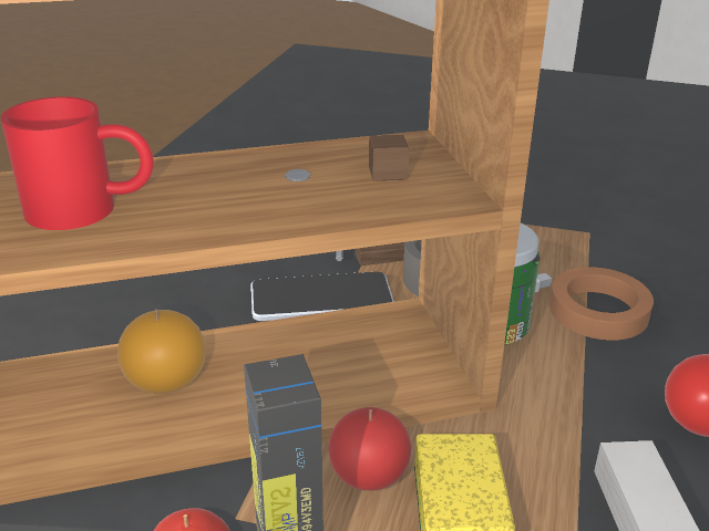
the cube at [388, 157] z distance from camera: 67.6 cm
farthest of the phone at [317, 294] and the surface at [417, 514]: the phone at [317, 294]
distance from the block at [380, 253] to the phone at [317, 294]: 10.8 cm
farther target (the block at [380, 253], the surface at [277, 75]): the surface at [277, 75]
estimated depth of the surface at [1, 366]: 78.1 cm
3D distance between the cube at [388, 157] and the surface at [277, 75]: 94.4 cm
